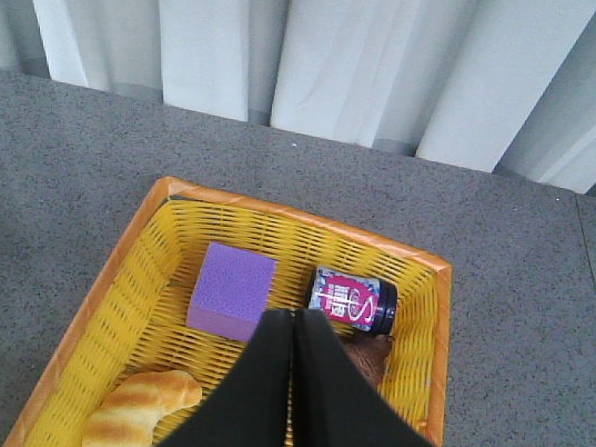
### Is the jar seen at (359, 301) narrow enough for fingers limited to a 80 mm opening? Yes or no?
yes

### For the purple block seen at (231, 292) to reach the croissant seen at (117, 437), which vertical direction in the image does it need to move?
down

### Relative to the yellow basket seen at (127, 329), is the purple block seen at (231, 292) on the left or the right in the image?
right

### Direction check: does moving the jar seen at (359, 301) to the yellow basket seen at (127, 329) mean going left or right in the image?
left

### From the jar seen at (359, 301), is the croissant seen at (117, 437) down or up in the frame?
down

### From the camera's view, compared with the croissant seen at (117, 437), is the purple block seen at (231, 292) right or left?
right

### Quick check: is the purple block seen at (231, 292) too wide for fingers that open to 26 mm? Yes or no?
yes

